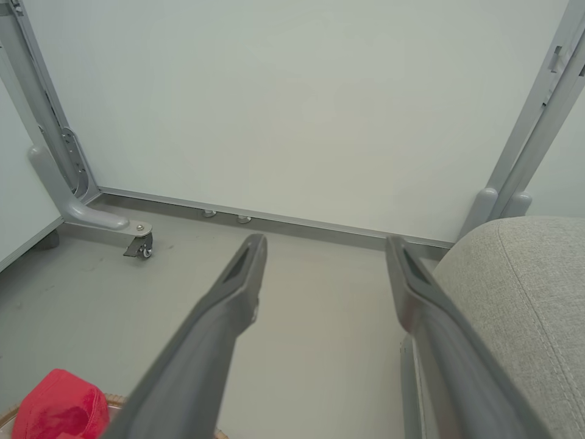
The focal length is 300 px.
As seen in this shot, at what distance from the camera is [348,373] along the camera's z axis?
52.1 cm

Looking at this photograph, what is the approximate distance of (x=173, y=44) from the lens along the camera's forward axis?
1.824 ft

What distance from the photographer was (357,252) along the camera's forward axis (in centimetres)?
75.9

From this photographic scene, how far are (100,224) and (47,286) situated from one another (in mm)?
166

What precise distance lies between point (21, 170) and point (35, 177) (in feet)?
0.106

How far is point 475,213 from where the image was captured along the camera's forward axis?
60.7cm

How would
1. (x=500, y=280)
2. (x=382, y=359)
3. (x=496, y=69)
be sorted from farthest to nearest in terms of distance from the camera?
1. (x=382, y=359)
2. (x=496, y=69)
3. (x=500, y=280)

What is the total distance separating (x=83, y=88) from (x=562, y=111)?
0.934 metres

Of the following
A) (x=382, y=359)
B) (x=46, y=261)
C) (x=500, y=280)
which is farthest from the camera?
(x=46, y=261)

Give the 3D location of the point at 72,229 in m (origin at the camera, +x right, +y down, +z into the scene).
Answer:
(-0.573, 0.026, 0.805)

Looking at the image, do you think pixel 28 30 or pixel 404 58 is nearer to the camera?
pixel 404 58

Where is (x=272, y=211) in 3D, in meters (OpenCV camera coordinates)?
(-0.048, -0.020, 0.743)

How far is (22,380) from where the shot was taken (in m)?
0.506

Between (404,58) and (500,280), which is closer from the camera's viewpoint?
(500,280)

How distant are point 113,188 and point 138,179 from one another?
0.093 m

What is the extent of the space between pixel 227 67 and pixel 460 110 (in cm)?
43.2

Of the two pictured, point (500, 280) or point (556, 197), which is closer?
point (500, 280)

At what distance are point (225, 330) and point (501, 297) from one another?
303mm

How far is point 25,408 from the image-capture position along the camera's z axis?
33.7 centimetres

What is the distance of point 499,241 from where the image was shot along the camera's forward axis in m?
0.326

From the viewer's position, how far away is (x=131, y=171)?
764 millimetres

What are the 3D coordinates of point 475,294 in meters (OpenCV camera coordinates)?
(0.196, 0.081, 0.305)

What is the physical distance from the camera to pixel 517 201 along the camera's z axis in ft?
1.877
